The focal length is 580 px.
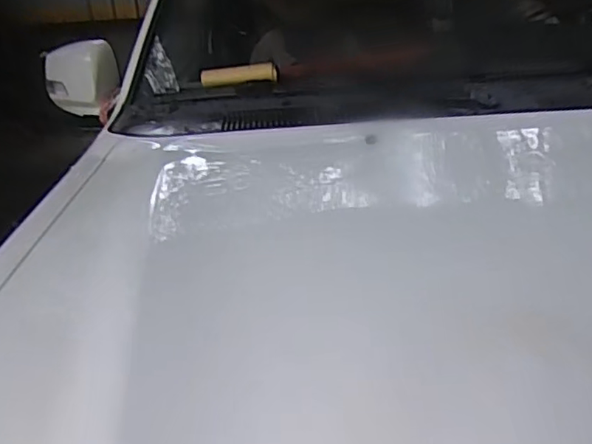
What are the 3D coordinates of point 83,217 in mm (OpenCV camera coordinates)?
(-289, -7, 793)

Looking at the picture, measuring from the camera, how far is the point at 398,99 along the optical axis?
103.0 centimetres

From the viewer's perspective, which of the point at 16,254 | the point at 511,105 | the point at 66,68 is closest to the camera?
the point at 16,254

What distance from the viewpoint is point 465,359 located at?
1.896ft

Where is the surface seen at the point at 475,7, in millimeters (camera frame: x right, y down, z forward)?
(734, -879, 2385)

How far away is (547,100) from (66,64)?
1.117 m

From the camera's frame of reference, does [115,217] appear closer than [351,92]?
Yes

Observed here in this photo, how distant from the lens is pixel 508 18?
2.386 meters

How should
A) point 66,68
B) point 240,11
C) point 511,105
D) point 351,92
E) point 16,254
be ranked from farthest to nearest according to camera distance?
point 240,11 > point 66,68 > point 351,92 > point 511,105 > point 16,254

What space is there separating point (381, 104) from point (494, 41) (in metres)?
1.653

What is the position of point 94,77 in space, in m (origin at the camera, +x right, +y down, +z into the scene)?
(-0.473, -0.340, 1.368)

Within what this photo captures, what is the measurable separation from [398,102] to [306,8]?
1.499 meters

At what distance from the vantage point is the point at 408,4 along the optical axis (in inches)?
92.80

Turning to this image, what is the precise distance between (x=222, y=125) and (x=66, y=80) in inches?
24.70

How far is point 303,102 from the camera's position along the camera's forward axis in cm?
111.8

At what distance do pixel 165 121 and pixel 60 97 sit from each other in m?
0.441

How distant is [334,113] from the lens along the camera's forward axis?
1043mm

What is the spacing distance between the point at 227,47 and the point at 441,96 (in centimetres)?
147.8

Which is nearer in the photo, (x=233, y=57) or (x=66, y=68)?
(x=66, y=68)

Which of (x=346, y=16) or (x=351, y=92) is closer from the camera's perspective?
(x=351, y=92)

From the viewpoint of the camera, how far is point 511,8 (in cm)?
236.0

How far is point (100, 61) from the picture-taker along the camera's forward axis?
1369 millimetres

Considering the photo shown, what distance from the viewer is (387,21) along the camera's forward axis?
2386 mm
